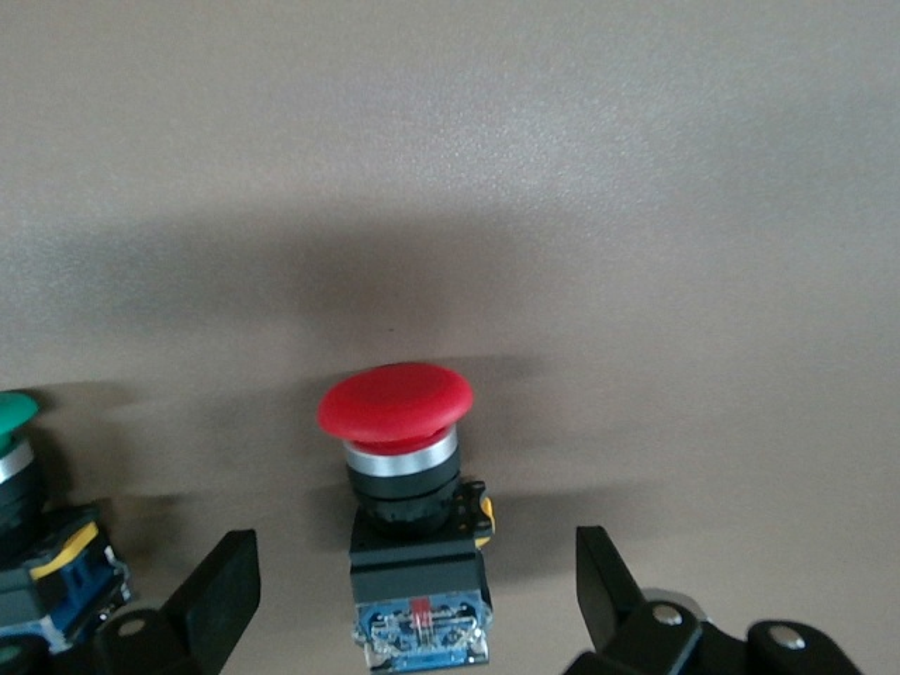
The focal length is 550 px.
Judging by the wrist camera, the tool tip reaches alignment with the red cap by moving up.
